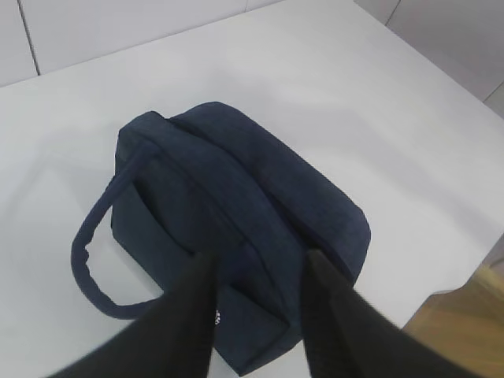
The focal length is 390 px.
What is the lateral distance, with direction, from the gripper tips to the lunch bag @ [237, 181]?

Left by 0.015 m.

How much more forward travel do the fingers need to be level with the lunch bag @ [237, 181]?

~0.168 m.

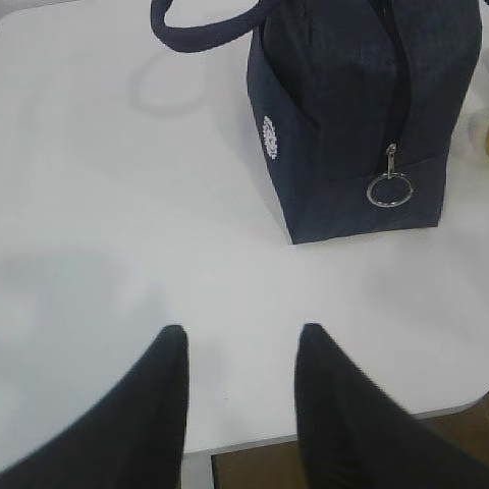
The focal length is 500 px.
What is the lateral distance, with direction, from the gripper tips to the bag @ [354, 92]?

Right by 0.074 m.

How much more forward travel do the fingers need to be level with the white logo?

~0.320 m.

